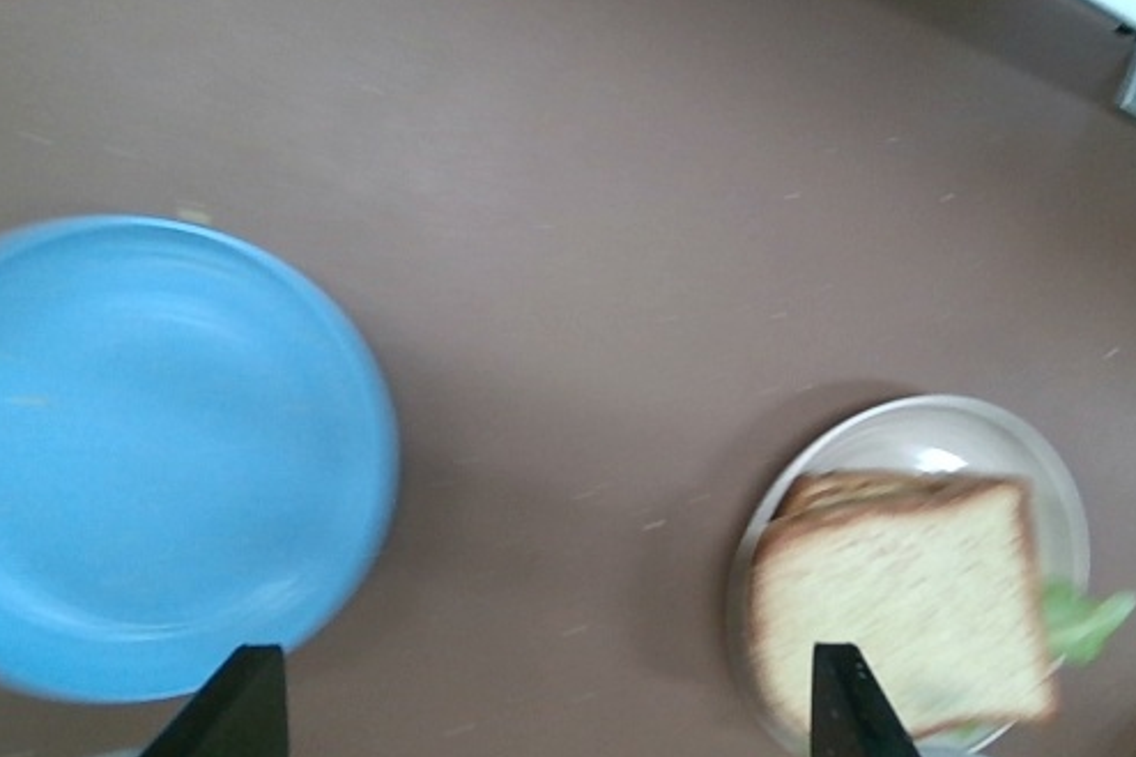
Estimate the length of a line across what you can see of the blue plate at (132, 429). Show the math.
Actual size ≈ 19.9 cm
Edge pixels: (131, 217), (131, 698)
Apparent size = 698 - 217 = 481 px
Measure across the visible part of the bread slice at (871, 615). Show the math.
Actual size ≈ 14.5 cm
Edge pixels: (749, 632), (1038, 592)
Apparent size = √((1038 - 749)² + (632 - 592)²) = 292 px
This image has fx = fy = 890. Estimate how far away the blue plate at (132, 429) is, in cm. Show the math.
Depth = focal length × actual size / apparent size = 890 × 19.9 / 481 = 36.8 cm
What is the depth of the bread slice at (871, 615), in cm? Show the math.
Depth = focal length × actual size / apparent size = 890 × 14.5 / 292 = 44.2 cm
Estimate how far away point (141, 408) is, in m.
0.372
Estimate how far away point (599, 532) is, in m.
0.435
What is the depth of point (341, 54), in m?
0.386
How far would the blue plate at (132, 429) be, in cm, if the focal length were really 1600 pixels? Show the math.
Depth = focal length × actual size / apparent size = 1600 × 19.9 / 481 = 66.2 cm
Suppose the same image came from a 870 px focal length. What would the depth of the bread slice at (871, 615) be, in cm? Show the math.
Depth = focal length × actual size / apparent size = 870 × 14.5 / 292 = 43.2 cm
